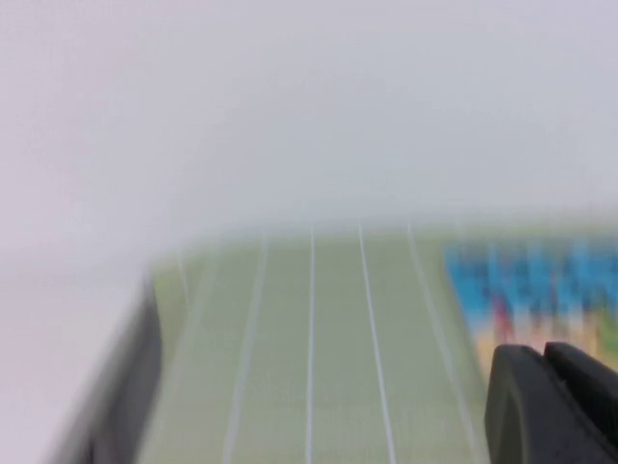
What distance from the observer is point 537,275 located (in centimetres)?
51.1

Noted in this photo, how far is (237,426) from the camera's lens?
37.8 cm

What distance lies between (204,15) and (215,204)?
0.19 meters

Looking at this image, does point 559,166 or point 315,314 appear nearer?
point 315,314

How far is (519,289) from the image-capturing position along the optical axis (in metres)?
0.49

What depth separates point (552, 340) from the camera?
1.400ft

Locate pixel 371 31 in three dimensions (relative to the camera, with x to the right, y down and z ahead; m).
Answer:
(0.056, -0.194, 0.554)

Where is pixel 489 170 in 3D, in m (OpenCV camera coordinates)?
(0.183, -0.069, 0.608)

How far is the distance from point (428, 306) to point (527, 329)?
8.1cm

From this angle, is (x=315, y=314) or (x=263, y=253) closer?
(x=315, y=314)

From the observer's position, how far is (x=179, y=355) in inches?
17.78

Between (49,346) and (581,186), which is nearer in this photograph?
(49,346)

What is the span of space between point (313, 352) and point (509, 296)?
0.560ft

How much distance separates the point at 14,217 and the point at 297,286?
0.33 meters

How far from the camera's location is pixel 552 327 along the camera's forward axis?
44.2 cm

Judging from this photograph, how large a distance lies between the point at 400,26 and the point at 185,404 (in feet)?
1.26

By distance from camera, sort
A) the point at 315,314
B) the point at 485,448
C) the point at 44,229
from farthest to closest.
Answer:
1. the point at 44,229
2. the point at 315,314
3. the point at 485,448

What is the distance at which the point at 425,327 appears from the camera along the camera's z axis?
0.46 meters

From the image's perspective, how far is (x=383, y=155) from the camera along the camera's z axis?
0.60 meters

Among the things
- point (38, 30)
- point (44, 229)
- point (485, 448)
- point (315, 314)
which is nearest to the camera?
point (485, 448)

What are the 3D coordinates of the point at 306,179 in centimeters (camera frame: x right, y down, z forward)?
(-0.5, -6.1, 61.5)

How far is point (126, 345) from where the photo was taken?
56.5 cm

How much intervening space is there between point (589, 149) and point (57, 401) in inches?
21.33
